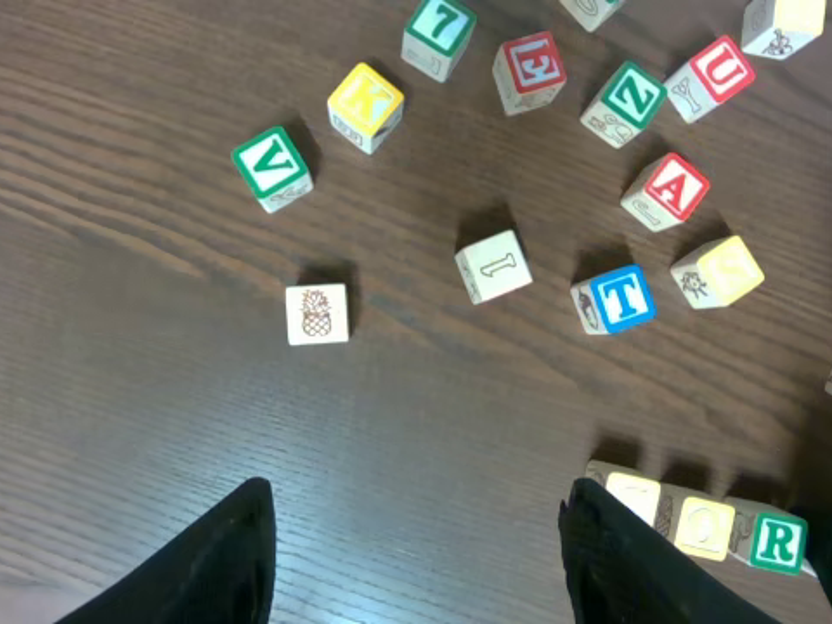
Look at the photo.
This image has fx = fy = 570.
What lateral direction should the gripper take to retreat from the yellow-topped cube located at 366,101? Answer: right
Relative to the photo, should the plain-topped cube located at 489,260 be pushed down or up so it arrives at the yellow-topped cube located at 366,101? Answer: up
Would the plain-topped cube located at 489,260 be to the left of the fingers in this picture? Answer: no
